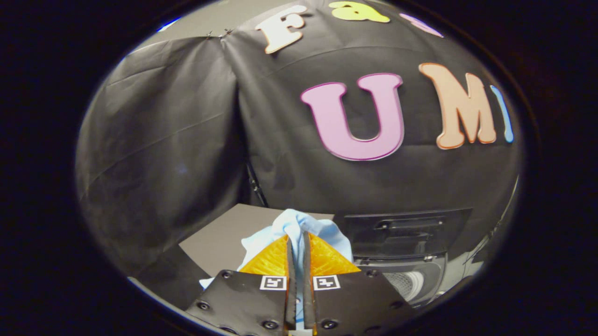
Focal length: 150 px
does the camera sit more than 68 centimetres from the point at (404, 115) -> no
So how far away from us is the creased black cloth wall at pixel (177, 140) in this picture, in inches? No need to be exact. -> roughly 15 inches
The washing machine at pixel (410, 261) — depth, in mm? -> roughly 301 millimetres
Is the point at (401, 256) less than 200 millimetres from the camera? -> no
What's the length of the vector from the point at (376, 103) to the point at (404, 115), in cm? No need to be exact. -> roughly 9 centimetres
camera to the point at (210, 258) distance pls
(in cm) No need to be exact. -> roughly 26 centimetres
